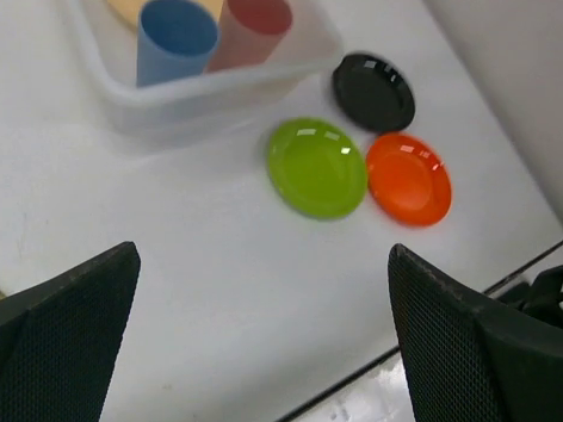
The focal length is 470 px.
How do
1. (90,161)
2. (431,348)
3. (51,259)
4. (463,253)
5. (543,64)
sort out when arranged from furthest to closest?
(543,64) > (463,253) > (90,161) > (51,259) > (431,348)

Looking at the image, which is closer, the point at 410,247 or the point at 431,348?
the point at 431,348

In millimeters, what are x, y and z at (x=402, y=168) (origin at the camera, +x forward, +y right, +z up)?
(709, 183, 64)

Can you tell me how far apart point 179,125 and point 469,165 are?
1.578ft

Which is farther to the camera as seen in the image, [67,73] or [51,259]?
[67,73]

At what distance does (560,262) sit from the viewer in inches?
30.27

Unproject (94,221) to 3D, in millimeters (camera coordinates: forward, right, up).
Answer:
(512, -205, -11)

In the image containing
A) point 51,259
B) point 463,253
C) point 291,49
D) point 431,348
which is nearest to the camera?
point 431,348

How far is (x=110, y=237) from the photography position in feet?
1.680

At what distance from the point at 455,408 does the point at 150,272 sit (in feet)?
1.499

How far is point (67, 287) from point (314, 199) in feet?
1.744

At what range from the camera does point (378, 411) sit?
0.556 metres

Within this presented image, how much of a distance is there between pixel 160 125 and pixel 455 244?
1.495 ft

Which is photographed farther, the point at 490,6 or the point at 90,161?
the point at 490,6

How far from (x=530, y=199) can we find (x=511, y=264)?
146 millimetres

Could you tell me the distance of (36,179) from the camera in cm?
50.3

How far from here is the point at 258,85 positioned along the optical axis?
0.579m

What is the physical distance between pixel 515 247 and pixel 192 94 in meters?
0.568

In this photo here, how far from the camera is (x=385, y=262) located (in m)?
0.641

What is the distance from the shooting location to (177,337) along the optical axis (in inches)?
19.69

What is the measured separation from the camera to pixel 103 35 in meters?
0.598

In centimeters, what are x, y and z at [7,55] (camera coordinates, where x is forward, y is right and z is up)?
(53.9, -32.2, 18.3)

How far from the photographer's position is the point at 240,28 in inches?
21.08
